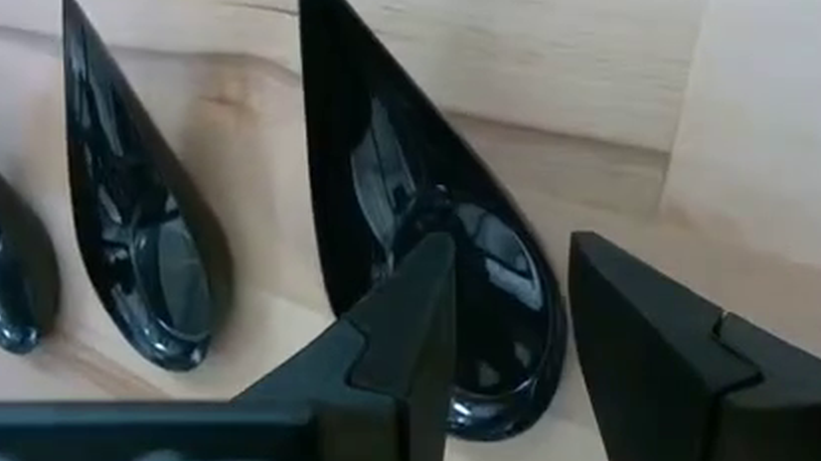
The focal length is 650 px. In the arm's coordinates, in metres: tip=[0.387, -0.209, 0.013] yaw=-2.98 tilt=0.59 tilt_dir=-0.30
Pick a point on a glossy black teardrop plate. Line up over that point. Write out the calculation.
Glossy black teardrop plate: pixel (402, 181)
Going straight down, the gripper lands at: (541, 257)
Error right in the image ≈ -0.024 m
Error up in the image ≈ 0.012 m
Image right, in the arm's axes = (cos(yaw), sin(yaw)) = (cos(-2.98), sin(-2.98)) = (-0.987, -0.161)
Image up, in the arm's axes = (-sin(yaw), cos(yaw)) = (0.161, -0.987)
Move = error right × image right + error up × image up = -0.024 × (-0.987, -0.161) + 0.012 × (0.161, -0.987) = (0.026, -0.008) m
Goal = tip + move = (0.387, -0.209) + (0.026, -0.008) = (0.413, -0.217) m
Distance to move = √(0.026² + (-0.008)²) = 0.027 m
Lined up to begin with (within 0.02 m)? 0.027 ≥ 0.02, so no
